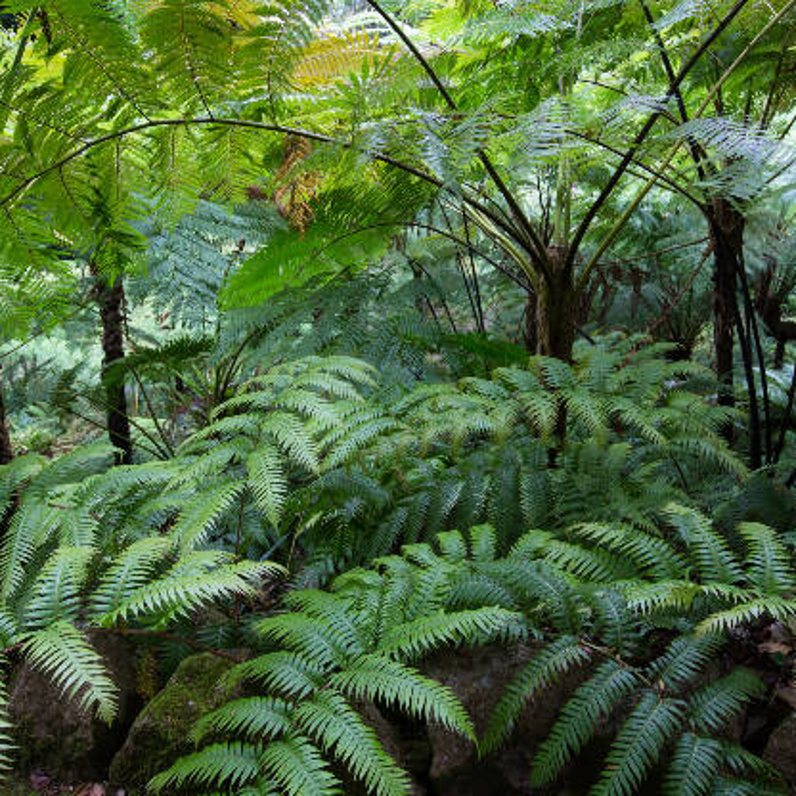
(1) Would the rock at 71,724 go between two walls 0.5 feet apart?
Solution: no
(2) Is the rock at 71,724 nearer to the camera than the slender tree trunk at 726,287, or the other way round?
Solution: the rock
